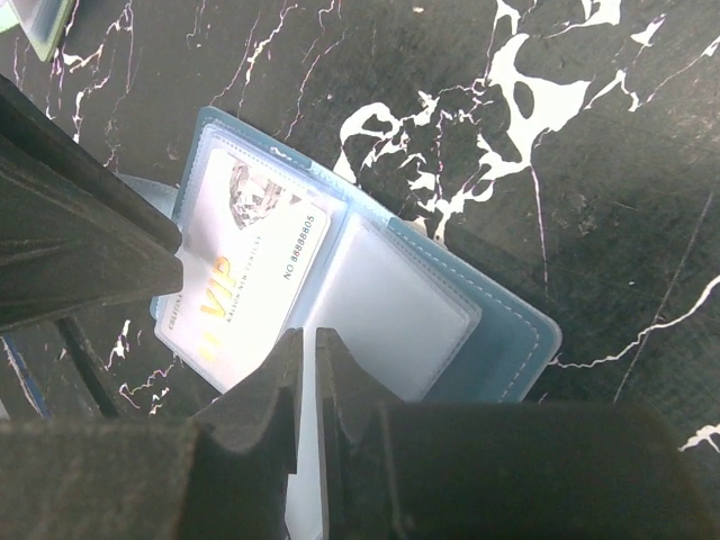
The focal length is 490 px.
closer one? point column 284, row 393 / point column 214, row 42
Answer:
Point column 284, row 393.
Which of point column 314, row 250 or point column 642, row 91 is the shorter distance from the camera?
Answer:
Point column 642, row 91.
Find the distance between point column 165, row 261 and the camera.
Answer:
6.1 inches.
how far away is point column 65, row 270 from the camera in this shot
Answer:
5.5 inches.
How far back from the lens is point column 621, row 329?
Answer:
5.1 inches.
need distance point column 621, row 329 to point column 165, row 261
Answer:
5.3 inches.
